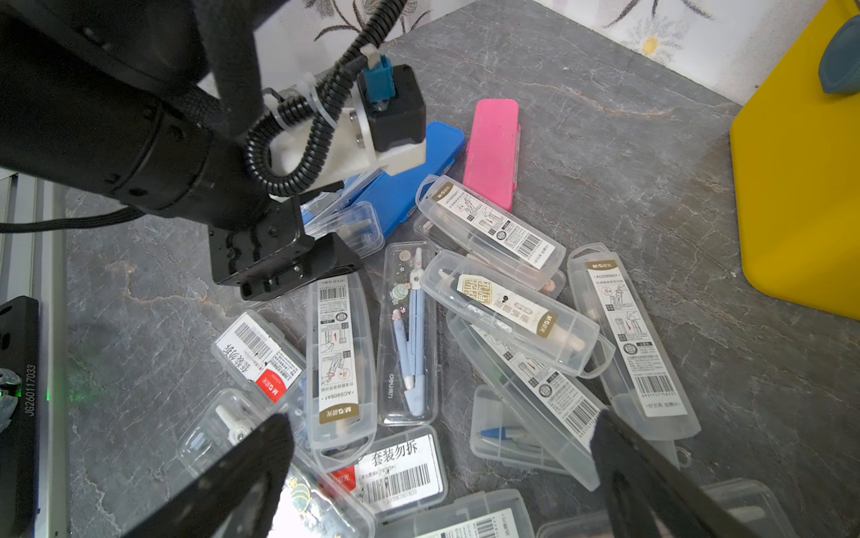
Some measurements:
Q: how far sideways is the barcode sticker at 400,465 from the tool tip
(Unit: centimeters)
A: 2.4 cm to the left.
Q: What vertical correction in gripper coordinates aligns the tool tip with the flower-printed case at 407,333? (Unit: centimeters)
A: 6.6 cm down.
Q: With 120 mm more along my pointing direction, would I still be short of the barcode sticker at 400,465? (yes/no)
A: No.
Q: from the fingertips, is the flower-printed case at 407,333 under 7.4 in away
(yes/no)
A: Yes.
